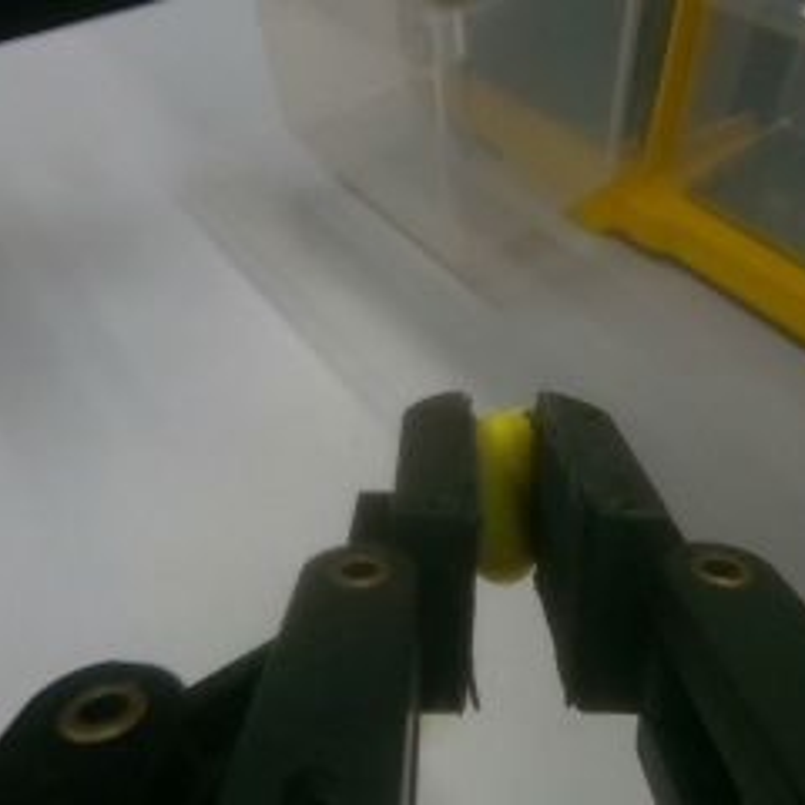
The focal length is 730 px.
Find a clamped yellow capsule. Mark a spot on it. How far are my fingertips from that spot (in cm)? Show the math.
Where the fingertips would meet: at (491, 458), depth ≈ 11.2 cm
Clamped yellow capsule: at (504, 494), depth ≈ 9.4 cm
Ahead = object depth - fingertip depth = 9.4 - 11.2 = -1.8 cm
Right of the fingertips ≈ 0.0 cm
Down from the fingertips ≈ 0.3 cm
Total distance = √(ahead² + right² + down²) = √((-1.8)² + 0.0² + 0.3²) = 1.8 cm
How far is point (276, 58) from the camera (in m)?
0.26
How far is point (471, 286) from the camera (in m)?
0.26
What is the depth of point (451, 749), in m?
0.17
